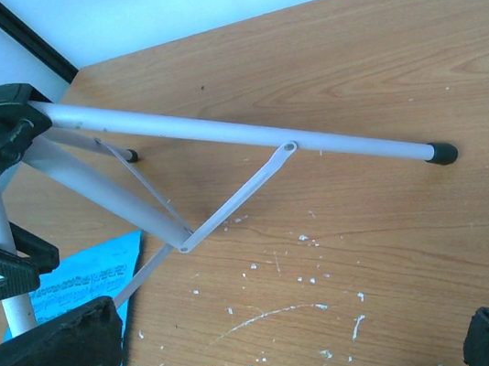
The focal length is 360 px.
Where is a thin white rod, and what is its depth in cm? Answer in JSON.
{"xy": [67, 116], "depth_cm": 19.2}
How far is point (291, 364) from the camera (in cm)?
28.8
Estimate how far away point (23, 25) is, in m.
0.731
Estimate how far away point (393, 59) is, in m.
0.407
